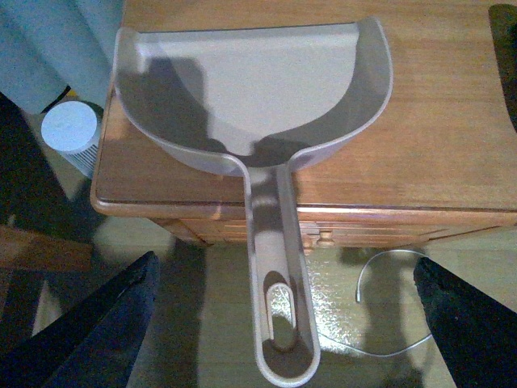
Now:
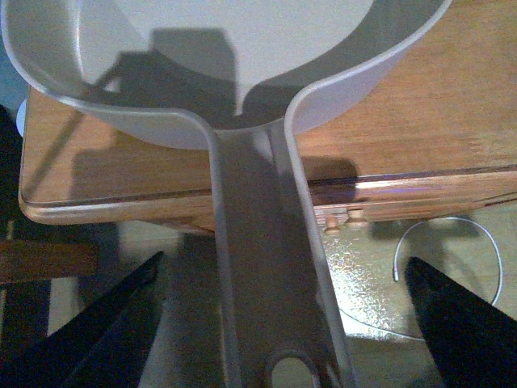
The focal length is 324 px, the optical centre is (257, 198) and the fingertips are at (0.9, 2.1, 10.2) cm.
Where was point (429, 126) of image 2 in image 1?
[374, 176]
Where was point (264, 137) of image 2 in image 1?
[272, 175]
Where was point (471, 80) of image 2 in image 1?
[403, 150]
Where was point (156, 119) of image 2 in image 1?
[208, 157]
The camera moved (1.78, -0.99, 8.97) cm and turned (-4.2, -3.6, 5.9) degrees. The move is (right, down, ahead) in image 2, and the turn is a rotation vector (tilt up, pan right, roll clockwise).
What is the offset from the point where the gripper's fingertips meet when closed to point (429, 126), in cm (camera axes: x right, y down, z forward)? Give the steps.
In image 1: (374, 176)
Lens distortion: small
Corrected for the turn = (374, 176) rotated by (4.2, 3.6, -5.9) degrees = (394, 138)
Disparity in x = 394 - 429 = -35 px
Pixels from centre = 394 - 257 = 137 px
Depth = (focal length · move right - pixels from centre · move ahead) / disparity = (324 · 1.78 - 137 · 8.97) / (-35) = (576.72 - 1228.89) / (-35) = -652.17 / (-35) = 18.6 cm
Right of the camera = (x - centre x) · depth / focal length = (429 - 257) · 18.6 / 324 = 9.9 cm
Down from the camera = (y - centre y) · depth / focal length = (126 - 198) · 18.6 / 324 = -4.1 cm
Offset = (right, down, depth) - fingertips = (9.9, -4.1, 18.6) - (0.9, 2.1, 10.2) = (9.0, -6.2, 8.4) cm
Between the fingers? no
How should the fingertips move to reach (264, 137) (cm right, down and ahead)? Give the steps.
In image 1: (272, 175)
Lens distortion: small
Corrected for the turn = (272, 175) rotated by (4.2, 3.6, -5.9) degrees = (289, 148)
Disparity in x = 289 - 264 = 25 px
Pixels from centre = 289 - 257 = 32 px
Depth = (focal length · move right - pixels from centre · move ahead) / disparity = (324 · 1.78 - 32 · 8.97) / 25 = (576.72 - 287.04) / 25 = 289.68 / 25 = 11.6 cm
Right of the camera = (x - centre x) · depth / focal length = (264 - 257) · 11.6 / 324 = 0.3 cm
Down from the camera = (y - centre y) · depth / focal length = (137 - 198) · 11.6 / 324 = -2.2 cm
Offset = (right, down, depth) - fingertips = (0.3, -2.2, 11.6) - (0.9, 2.1, 10.2) = (-0.6, -4.3, 1.4) cm
Between the fingers? no
